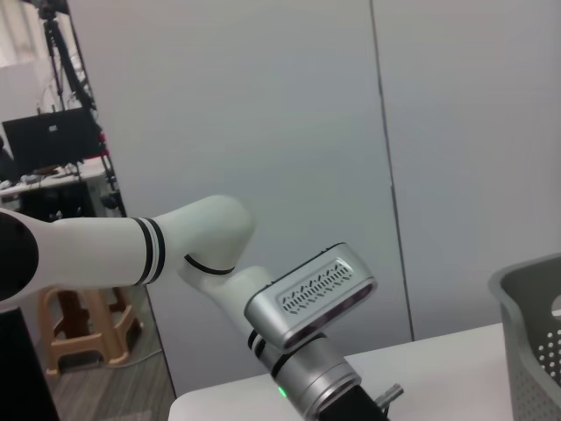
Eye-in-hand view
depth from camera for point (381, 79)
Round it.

Roughly 0.71m from the viewpoint.

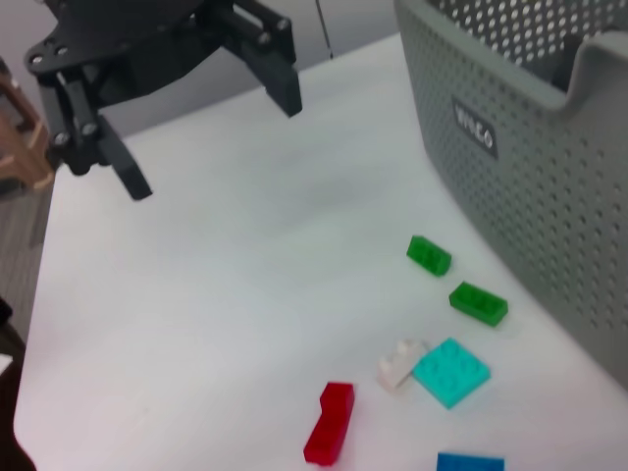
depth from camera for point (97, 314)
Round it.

Roughly 0.46m from the viewpoint.

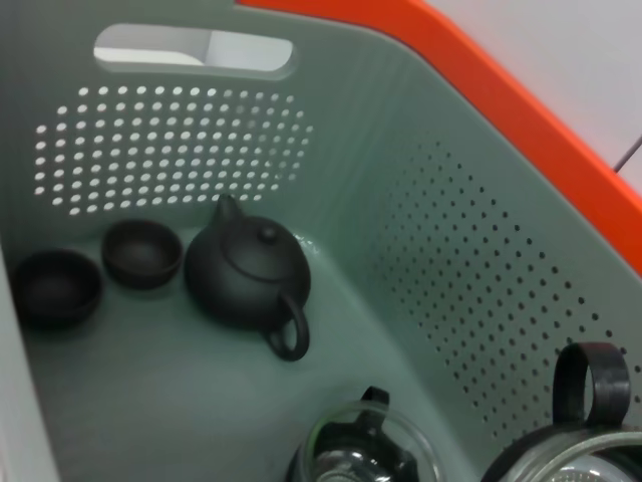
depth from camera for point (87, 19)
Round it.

Roughly 0.29m from the viewpoint.

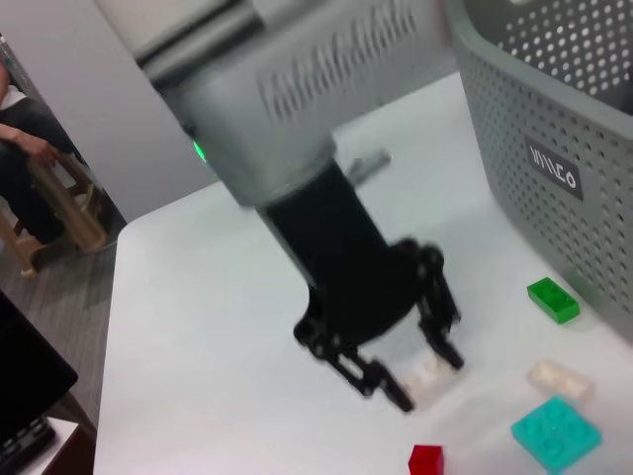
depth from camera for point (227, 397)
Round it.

Roughly 0.43m from the viewpoint.

